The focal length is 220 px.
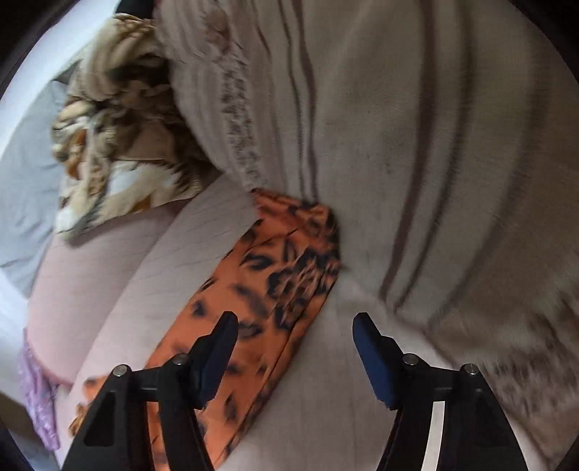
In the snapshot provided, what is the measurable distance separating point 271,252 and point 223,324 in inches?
3.74

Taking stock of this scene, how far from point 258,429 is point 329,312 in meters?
0.106

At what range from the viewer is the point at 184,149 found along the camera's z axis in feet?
1.146

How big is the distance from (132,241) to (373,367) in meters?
0.467

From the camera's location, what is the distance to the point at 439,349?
0.110 meters

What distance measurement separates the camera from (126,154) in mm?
287

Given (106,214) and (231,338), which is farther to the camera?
(106,214)

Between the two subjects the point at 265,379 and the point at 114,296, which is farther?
the point at 114,296

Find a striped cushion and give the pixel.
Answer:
[416,145]

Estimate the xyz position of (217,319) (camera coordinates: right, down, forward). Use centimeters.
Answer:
(-6.4, 5.5, 17.1)

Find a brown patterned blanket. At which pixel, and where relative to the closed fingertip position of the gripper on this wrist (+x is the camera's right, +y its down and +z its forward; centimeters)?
(119,138), offset (-31.0, -24.0, 13.0)

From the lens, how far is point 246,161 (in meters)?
0.197

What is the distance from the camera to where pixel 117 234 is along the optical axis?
0.340 metres

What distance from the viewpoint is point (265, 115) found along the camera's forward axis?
12.9 centimetres

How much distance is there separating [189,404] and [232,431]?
0.104m

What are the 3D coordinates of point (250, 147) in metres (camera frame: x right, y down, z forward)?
(-0.038, -0.092, 0.174)

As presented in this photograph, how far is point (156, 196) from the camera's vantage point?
1.136ft

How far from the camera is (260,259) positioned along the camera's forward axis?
0.616 feet

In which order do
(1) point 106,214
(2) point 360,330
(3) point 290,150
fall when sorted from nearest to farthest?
(2) point 360,330 < (3) point 290,150 < (1) point 106,214
